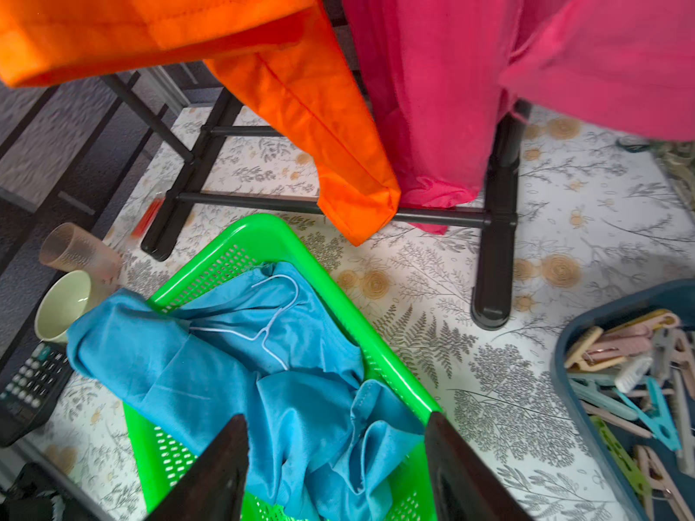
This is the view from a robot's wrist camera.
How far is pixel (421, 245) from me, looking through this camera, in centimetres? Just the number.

41.0

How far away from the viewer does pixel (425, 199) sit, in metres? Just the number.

0.423

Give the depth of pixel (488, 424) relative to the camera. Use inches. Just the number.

12.2

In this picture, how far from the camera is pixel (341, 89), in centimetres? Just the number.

24.0

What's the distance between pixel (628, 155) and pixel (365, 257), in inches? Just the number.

13.8

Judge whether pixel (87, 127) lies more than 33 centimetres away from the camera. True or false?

true

